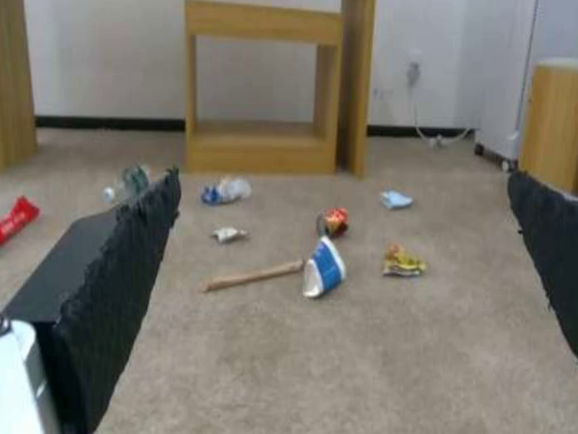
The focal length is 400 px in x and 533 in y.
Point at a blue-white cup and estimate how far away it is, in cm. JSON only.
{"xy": [325, 270], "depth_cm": 90.5}
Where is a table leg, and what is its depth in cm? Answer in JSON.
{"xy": [8, 70], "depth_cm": 144.6}
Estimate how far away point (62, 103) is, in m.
1.90
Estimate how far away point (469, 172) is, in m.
1.83
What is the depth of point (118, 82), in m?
1.94
